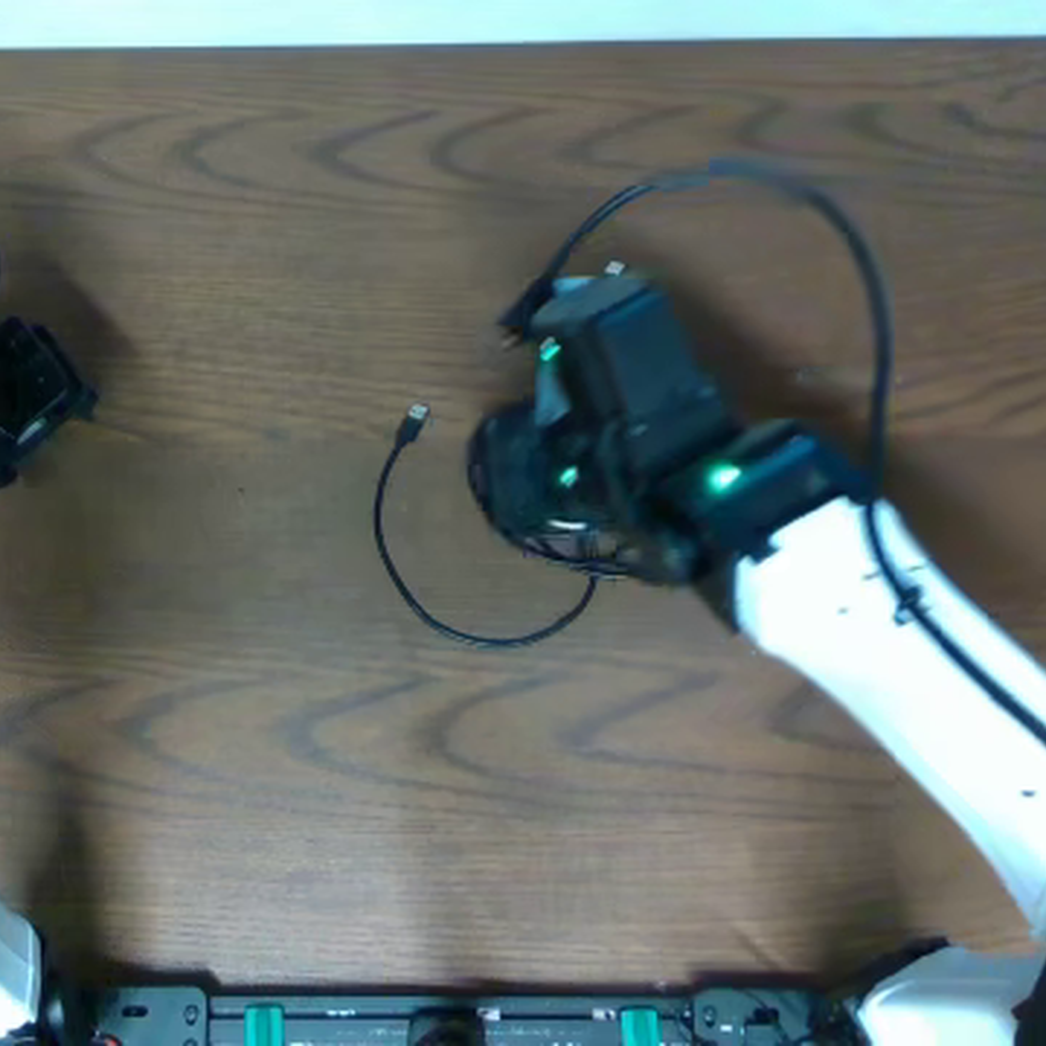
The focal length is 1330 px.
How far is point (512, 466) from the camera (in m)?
0.71
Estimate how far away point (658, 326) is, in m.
0.59
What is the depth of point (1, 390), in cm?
78.5
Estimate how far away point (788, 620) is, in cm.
52.9
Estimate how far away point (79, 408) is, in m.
0.83
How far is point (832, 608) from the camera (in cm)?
50.6
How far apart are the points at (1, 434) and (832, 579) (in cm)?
49.9
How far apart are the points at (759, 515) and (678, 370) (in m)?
0.09
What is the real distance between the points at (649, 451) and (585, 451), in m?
0.08
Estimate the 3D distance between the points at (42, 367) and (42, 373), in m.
0.004
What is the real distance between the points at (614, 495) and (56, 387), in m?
0.36
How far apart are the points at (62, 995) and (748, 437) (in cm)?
45.9
